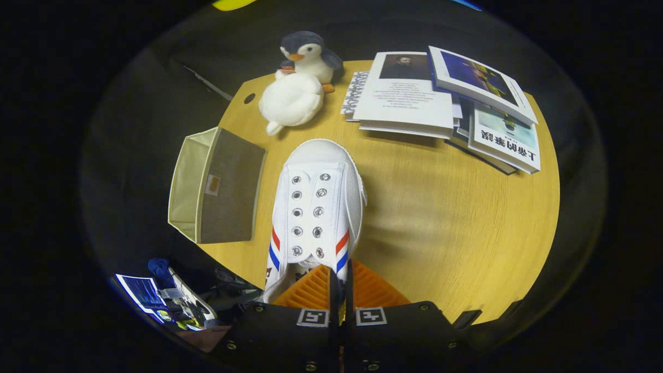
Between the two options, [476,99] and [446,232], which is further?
[446,232]

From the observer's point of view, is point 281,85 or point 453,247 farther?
point 281,85

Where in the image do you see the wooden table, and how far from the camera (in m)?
[441, 222], 0.283 m

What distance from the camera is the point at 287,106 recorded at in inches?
13.73

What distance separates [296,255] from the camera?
12.6 cm

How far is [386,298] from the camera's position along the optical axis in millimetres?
78

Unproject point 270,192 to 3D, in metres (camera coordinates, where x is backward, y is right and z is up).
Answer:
(-0.428, -0.153, -0.016)

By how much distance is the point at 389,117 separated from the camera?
10.20 inches

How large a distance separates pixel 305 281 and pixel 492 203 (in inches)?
14.48

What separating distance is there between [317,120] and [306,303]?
438 mm

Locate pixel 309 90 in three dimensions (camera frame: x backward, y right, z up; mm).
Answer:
(-336, -51, 239)

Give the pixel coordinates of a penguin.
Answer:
[309, 54]

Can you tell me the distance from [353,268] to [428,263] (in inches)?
9.84

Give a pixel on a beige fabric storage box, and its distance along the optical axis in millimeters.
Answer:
[213, 187], 310 millimeters

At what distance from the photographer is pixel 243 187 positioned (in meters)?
0.40

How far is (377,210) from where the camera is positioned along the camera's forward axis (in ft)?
1.09

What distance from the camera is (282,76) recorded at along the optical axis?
35.9 centimetres

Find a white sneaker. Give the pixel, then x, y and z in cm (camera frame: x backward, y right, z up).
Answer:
(316, 206), at (-13.7, -1.1, -1.7)

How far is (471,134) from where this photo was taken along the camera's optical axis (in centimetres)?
23.4

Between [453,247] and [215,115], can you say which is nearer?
[453,247]

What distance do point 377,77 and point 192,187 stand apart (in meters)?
0.57
